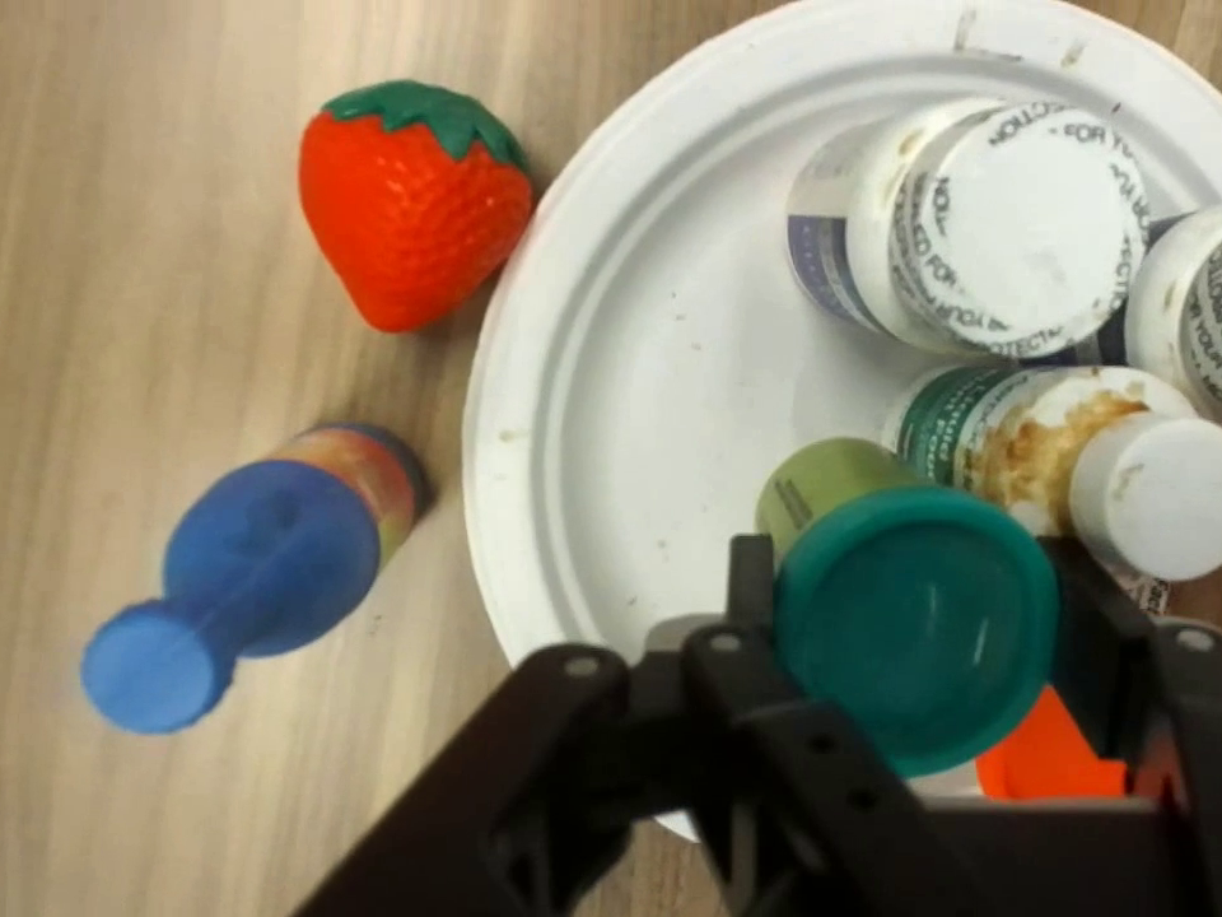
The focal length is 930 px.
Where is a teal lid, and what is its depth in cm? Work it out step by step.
Position in the image: (915, 637)
Endpoints: (816, 524), (1028, 711)
Span in the image = sqrt((1028 - 816)^2 + (711 - 524)^2) = 283 px
Real span: about 4.8 cm
Distance from the camera = focal length * real span / span in the image = 930 * 4.8 / 283 = 15.8 cm
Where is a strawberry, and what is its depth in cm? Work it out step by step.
Position in the image: (415, 205)
Endpoints: (320, 250), (511, 132)
Span in the image = sqrt((511 - 320)^2 + (250 - 132)^2) = 225 px
Real span: about 4.4 cm
Distance from the camera = focal length * real span / span in the image = 930 * 4.4 / 225 = 18.2 cm
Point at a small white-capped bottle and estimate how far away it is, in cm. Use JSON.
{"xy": [1160, 497], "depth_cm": 14.8}
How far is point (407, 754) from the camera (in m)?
0.241
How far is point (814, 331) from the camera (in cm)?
23.1
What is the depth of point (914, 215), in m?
0.148
